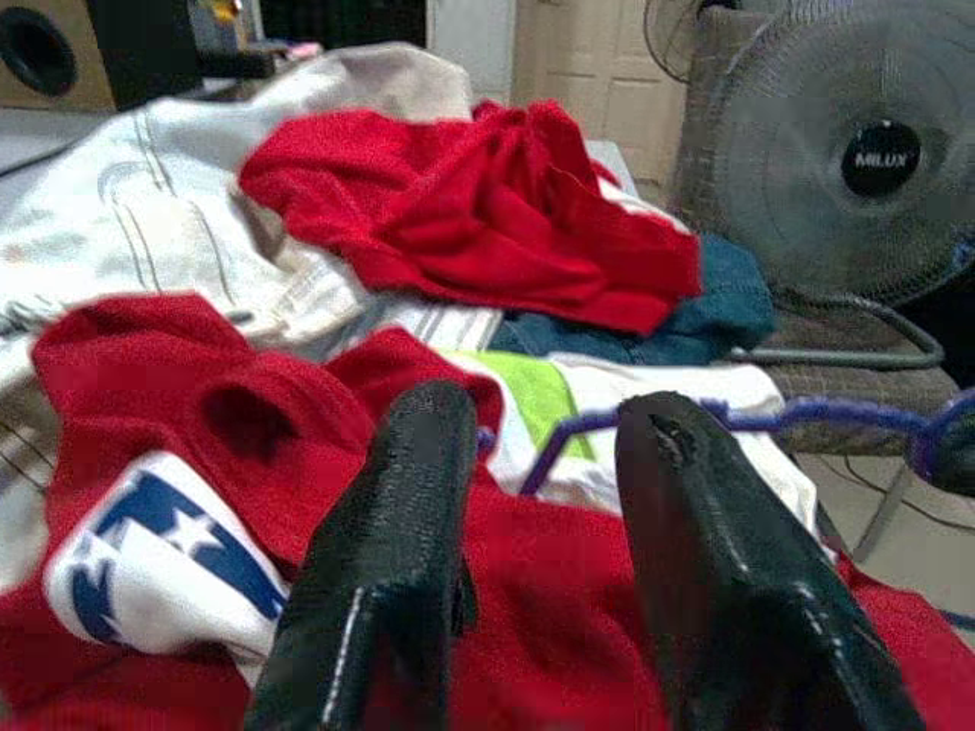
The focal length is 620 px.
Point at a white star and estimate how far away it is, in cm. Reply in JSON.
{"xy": [191, 533], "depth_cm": 14.3}
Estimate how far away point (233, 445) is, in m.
0.171
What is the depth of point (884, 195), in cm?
77.1
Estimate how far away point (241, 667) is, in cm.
14.2
